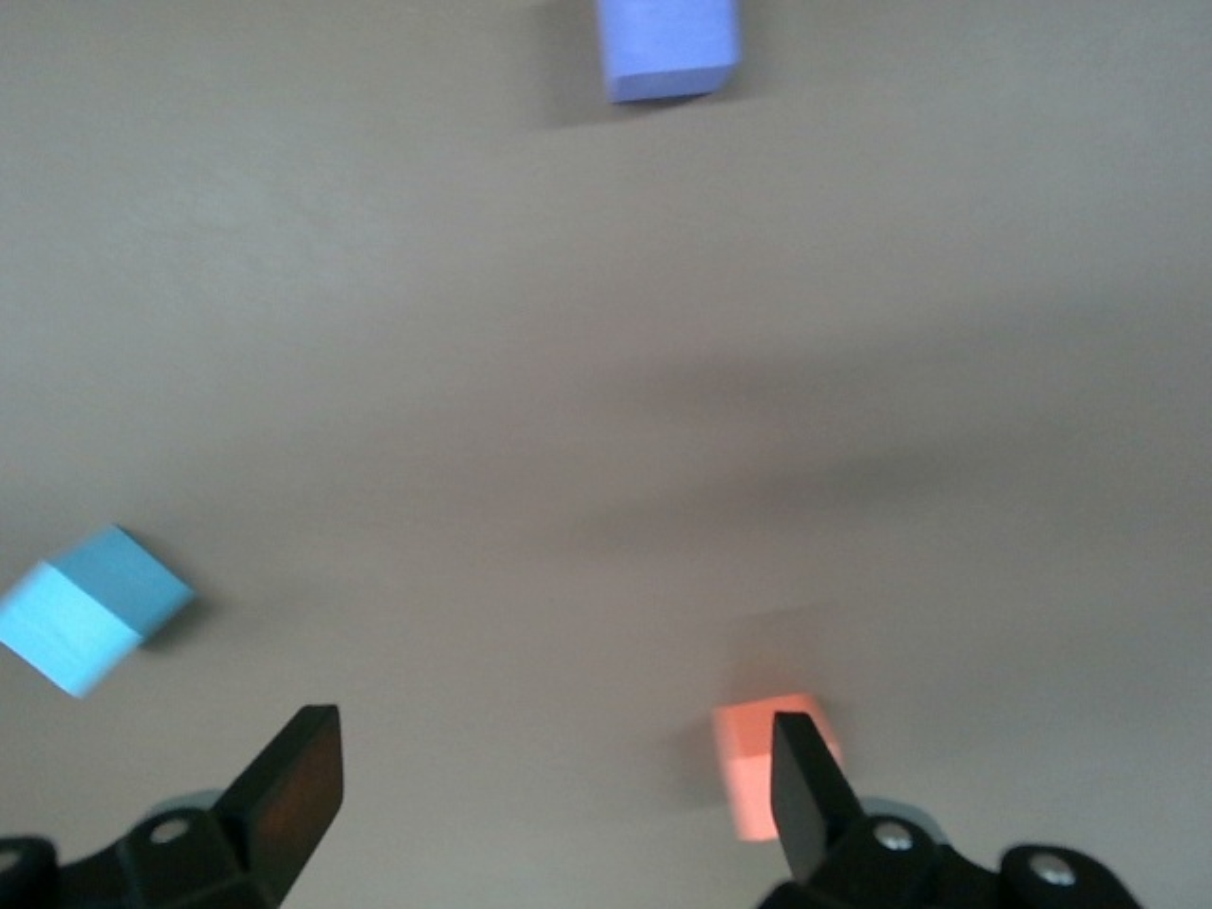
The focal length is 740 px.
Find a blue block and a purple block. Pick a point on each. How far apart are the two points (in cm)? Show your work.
Blue block: at (86, 606), depth: about 40.8 cm
Purple block: at (663, 46), depth: about 34.5 cm
Gap in the image plane: about 42.5 cm
Depth gap = 40.8 - 34.5 = 6.3 cm
Distance = sqrt(gap in the image plane^2 + depth gap^2) = sqrt(42.5^2 + 6.3^2) = 43.0 cm
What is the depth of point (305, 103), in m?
0.395
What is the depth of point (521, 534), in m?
0.465
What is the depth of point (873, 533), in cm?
47.5
